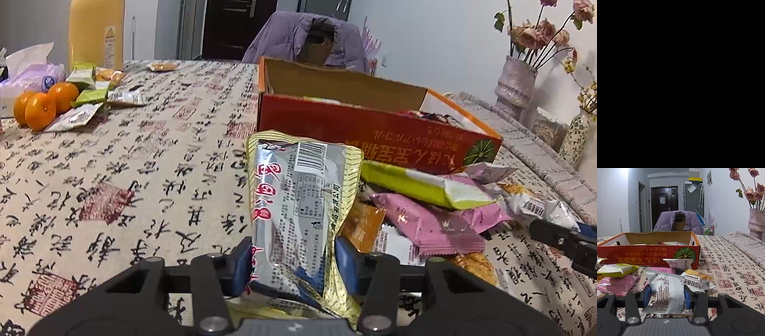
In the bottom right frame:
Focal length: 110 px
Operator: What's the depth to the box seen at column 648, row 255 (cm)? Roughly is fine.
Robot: 30 cm
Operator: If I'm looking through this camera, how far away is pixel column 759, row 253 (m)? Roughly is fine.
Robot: 0.45 m
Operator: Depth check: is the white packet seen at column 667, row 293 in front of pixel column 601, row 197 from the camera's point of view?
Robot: yes
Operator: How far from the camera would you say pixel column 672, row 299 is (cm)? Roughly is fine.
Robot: 11 cm
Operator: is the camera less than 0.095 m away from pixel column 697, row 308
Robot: yes
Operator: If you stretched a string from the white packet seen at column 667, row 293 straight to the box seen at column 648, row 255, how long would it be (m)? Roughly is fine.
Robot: 0.21 m
